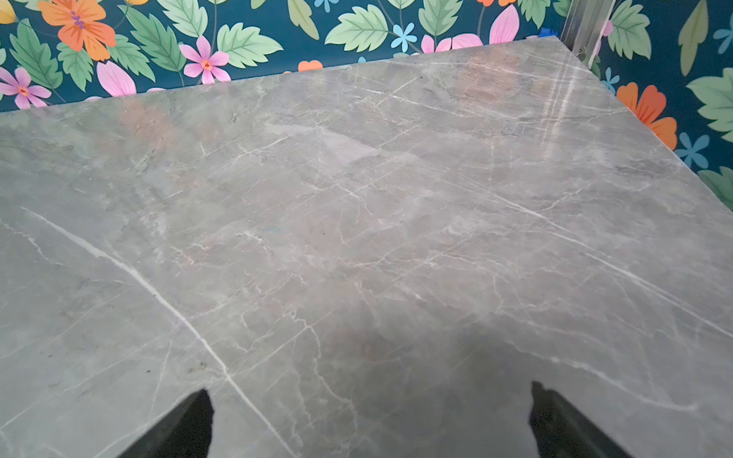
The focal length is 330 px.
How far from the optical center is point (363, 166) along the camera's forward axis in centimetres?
27.5

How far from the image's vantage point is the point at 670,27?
11.79 inches

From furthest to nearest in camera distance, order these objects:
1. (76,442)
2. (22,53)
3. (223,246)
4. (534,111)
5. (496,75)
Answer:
(22,53) > (496,75) > (534,111) > (223,246) > (76,442)

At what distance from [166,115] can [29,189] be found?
5.30 inches

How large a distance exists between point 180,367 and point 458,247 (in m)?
0.180

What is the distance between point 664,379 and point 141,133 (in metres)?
0.454

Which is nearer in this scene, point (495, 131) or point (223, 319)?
point (223, 319)

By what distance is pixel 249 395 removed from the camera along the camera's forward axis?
17.6 centimetres

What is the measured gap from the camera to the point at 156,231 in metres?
0.255

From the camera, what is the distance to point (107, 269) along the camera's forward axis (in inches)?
9.36

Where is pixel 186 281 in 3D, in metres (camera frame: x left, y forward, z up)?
(0.121, 0.224, -0.033)

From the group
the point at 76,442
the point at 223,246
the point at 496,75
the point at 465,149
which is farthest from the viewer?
the point at 496,75

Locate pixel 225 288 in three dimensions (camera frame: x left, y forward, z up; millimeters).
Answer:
(92, 217, -36)

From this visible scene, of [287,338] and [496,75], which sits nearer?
[287,338]

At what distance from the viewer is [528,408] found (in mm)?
157

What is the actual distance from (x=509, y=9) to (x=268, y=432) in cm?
46.5

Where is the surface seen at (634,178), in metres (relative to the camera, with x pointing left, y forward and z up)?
(-0.196, 0.235, 0.035)

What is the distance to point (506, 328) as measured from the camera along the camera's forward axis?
0.181 m

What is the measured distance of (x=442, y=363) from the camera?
174mm

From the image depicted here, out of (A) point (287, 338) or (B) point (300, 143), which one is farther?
(B) point (300, 143)

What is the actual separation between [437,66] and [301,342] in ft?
1.026

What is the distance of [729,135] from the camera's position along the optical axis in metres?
0.261

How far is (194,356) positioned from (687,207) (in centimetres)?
32.5
